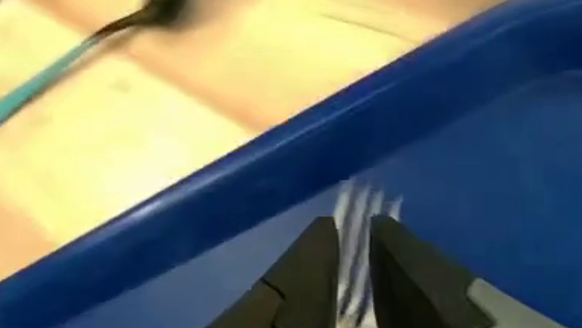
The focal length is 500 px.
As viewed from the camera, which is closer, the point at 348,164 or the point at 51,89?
the point at 348,164

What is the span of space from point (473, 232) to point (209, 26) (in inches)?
5.65

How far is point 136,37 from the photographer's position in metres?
0.241

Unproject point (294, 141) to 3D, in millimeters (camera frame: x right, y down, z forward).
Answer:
(1, -8, 164)

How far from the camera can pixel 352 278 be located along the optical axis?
0.542 feet

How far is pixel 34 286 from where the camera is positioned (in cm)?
19.8

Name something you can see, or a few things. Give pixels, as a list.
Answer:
- tines (369, 206)

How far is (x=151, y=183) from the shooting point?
21.3cm

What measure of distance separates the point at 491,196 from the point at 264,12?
0.395 feet

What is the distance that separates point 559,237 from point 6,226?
0.238 metres

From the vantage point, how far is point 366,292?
0.532ft

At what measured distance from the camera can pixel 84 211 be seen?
22.5cm

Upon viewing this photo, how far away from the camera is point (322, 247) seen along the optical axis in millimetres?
87

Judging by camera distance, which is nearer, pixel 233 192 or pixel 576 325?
pixel 576 325

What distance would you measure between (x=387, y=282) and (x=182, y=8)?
186 millimetres

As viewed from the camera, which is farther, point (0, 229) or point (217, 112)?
point (0, 229)

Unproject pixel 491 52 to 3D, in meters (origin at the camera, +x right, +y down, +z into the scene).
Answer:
(0.061, -0.034, 0.148)

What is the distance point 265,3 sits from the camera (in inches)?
8.41
